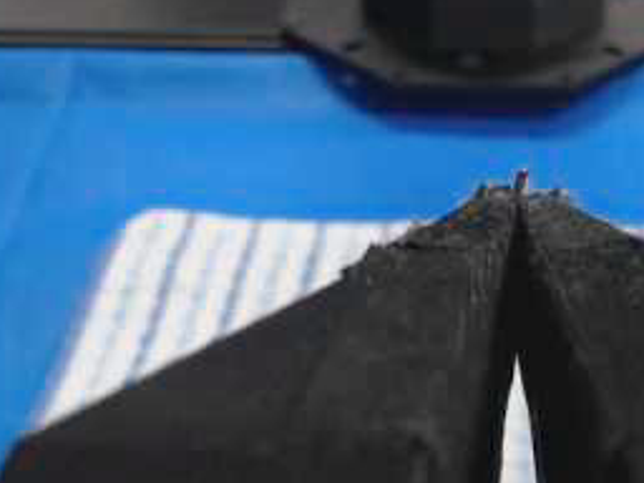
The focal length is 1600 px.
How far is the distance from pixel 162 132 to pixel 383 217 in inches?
5.22

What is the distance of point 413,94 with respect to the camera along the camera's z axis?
777mm

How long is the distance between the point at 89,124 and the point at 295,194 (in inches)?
4.85

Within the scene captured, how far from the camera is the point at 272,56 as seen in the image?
0.83 metres

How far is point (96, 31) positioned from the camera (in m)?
0.86

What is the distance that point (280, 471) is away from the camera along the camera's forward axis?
81mm

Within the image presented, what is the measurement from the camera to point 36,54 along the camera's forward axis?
847 mm

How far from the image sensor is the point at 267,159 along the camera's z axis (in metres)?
0.75

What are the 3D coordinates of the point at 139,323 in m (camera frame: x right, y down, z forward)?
(-0.071, 0.032, 0.638)

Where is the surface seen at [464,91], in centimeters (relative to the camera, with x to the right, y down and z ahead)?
(6.9, -7.2, 77.1)

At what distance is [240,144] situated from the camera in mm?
760

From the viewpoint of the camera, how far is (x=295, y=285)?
0.66 meters

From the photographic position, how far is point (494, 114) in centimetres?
77.7

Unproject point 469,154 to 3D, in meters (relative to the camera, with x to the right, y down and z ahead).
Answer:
(0.069, -0.041, 0.746)
